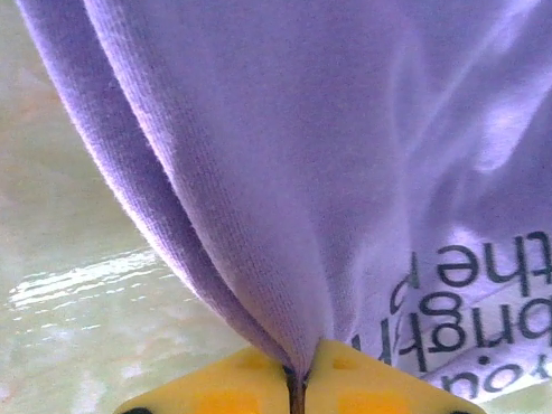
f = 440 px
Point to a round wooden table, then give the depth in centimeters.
I can't spot any round wooden table.
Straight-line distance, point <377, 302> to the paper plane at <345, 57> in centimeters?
I don't see the paper plane anywhere in the frame.
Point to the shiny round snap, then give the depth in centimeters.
I can't spot any shiny round snap.
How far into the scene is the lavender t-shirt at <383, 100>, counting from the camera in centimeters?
11.6 cm
